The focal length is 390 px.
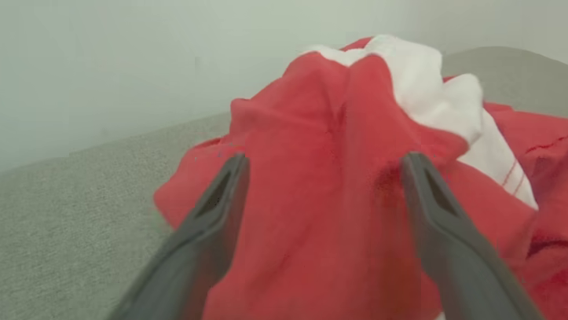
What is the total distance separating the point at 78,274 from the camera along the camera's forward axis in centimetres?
22.6

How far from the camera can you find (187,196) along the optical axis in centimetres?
19.2

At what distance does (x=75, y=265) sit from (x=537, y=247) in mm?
232

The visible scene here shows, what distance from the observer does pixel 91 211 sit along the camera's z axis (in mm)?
269

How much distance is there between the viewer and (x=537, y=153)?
0.152 meters

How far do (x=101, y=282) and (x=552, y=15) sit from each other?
108.2 centimetres

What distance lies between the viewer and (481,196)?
126 millimetres

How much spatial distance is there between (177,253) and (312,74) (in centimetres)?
9.4

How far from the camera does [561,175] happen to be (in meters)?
0.148

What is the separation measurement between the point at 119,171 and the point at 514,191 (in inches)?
10.65

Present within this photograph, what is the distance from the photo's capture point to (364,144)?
0.116 metres

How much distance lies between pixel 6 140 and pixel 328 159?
42.6 centimetres

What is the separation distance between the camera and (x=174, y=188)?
0.203m

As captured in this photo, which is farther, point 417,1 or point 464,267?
point 417,1

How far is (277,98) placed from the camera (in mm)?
159

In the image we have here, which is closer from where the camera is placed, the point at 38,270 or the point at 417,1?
the point at 38,270

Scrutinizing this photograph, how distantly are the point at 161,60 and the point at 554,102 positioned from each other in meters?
0.462

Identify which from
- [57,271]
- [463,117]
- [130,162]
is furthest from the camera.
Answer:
[130,162]

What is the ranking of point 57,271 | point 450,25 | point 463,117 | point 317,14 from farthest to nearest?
point 450,25 → point 317,14 → point 57,271 → point 463,117

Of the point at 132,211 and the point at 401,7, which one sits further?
the point at 401,7

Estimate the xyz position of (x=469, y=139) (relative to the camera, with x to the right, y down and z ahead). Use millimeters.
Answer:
(62, -7, 124)

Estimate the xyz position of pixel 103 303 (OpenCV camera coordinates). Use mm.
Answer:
(-91, 73, 210)

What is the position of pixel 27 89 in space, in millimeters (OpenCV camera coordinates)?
(-265, -74, 414)
